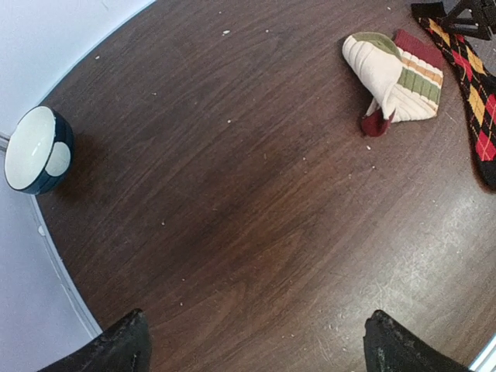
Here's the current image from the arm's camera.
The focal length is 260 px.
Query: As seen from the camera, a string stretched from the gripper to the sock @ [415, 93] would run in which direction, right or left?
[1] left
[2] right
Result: 2
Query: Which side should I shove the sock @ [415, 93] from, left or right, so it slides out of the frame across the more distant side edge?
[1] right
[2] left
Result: 1
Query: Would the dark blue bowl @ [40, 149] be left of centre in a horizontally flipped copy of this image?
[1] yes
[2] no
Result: 2
